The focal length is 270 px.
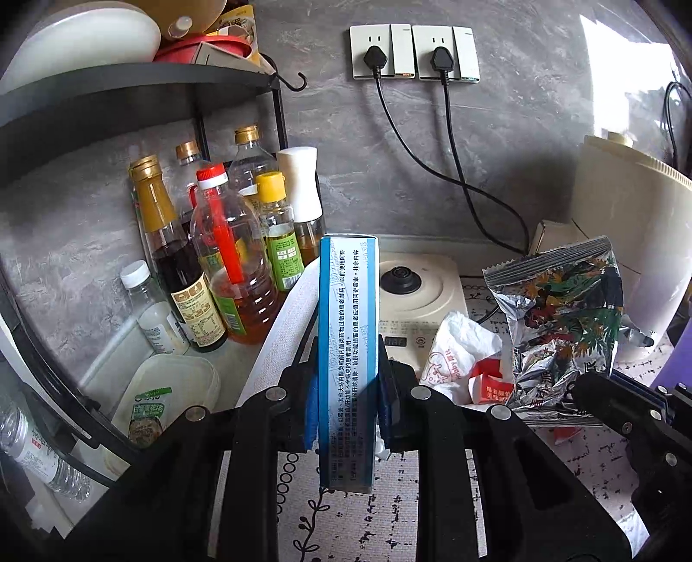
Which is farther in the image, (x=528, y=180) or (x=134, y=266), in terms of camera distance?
(x=528, y=180)

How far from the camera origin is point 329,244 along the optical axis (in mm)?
98

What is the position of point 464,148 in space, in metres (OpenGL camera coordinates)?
(0.172, 0.186, -0.324)

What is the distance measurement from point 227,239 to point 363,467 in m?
0.233

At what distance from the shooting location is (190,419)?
62 mm

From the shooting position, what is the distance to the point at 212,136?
0.374 metres

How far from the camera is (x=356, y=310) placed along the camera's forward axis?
3.73 inches

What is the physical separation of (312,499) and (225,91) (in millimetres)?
460

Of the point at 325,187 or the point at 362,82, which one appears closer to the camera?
the point at 362,82

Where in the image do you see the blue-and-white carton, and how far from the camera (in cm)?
(348, 346), 9.2 cm

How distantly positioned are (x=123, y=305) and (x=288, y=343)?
0.797 feet

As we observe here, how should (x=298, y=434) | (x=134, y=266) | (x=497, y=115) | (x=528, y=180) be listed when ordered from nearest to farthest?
(x=298, y=434) → (x=134, y=266) → (x=497, y=115) → (x=528, y=180)

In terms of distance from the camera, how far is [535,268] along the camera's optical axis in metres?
0.113

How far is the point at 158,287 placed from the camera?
10.48 inches

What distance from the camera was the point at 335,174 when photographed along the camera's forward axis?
391 millimetres

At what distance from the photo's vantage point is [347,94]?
0.315 m

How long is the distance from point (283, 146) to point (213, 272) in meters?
0.214

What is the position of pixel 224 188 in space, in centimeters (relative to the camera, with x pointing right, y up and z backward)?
(-12.5, 9.2, -24.6)
